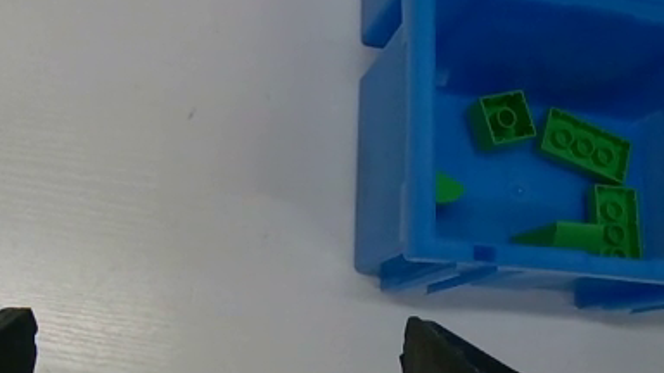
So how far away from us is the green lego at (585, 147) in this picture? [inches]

Depth: 17.8 in.

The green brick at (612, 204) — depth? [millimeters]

Looks like 447 mm.

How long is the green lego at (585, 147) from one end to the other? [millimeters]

Roughly 64 mm at its longest.

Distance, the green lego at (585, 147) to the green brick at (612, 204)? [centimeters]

roughly 4.2 cm

